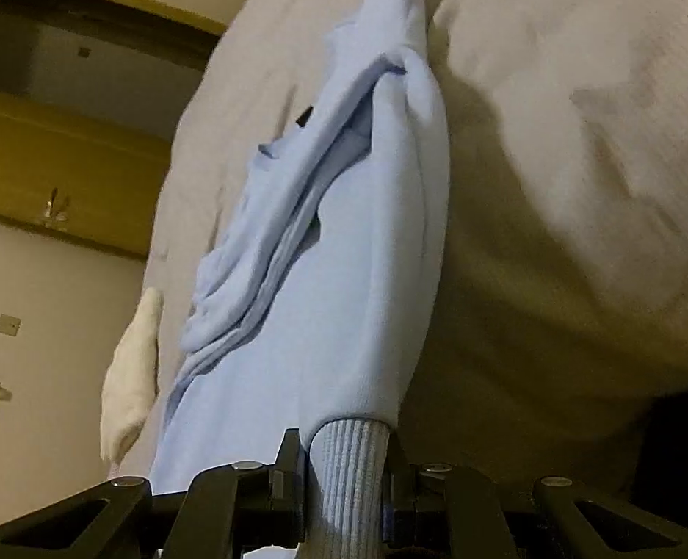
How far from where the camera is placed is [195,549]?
68 millimetres

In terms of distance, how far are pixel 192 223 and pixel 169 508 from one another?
95.8cm

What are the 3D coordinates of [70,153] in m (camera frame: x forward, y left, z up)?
(2.387, 1.318, 0.629)

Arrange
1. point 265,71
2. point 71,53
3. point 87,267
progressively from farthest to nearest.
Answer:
point 71,53 → point 87,267 → point 265,71

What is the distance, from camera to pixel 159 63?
3.37 meters

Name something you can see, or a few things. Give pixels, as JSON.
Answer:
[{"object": "ribbed band", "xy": [346, 499]}, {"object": "small dark tag", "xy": [304, 117]}]

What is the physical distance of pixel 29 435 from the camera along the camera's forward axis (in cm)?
175.2

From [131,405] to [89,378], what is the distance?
3.950ft

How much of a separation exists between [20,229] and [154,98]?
69.30 inches

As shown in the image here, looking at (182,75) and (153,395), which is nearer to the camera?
(153,395)

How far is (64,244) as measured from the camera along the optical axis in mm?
2272

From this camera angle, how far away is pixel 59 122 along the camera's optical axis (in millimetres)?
2446

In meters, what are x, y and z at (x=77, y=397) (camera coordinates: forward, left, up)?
(1.947, 1.048, -0.443)

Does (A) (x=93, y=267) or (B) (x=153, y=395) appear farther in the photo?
(A) (x=93, y=267)

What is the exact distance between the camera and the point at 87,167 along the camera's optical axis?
240.0 cm

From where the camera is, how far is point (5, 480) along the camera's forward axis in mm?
1610

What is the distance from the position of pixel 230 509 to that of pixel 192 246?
35.30 inches

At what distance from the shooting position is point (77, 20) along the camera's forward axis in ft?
9.97
